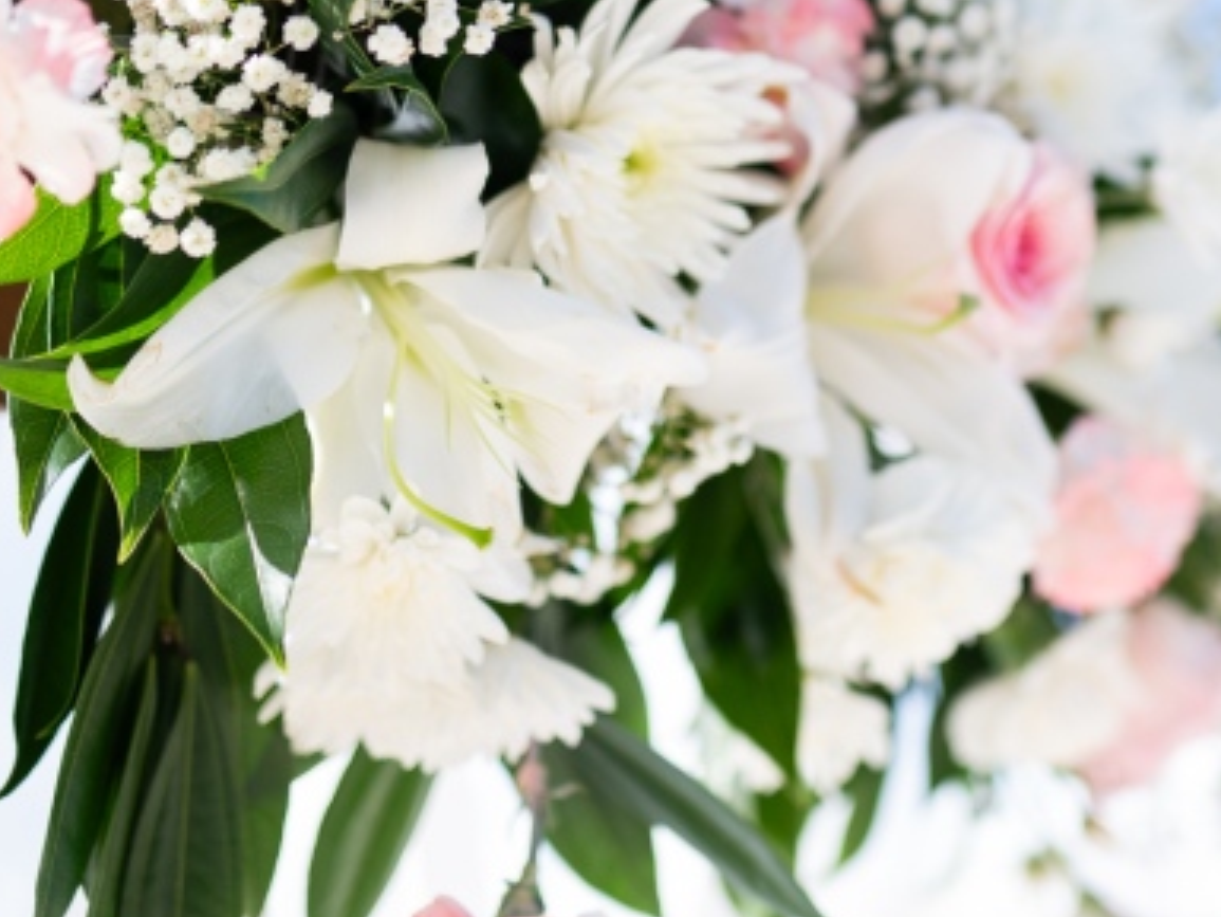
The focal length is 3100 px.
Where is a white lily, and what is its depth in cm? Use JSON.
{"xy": [394, 353], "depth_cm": 68.5}
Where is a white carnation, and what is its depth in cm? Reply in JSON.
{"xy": [420, 648], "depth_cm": 68.7}
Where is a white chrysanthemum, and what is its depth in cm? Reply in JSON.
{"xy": [642, 150], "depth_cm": 71.8}
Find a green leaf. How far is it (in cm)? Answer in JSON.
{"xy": [93, 753], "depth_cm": 71.2}
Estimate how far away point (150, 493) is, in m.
0.641
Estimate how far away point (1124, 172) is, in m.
0.960
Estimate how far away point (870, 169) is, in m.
0.826
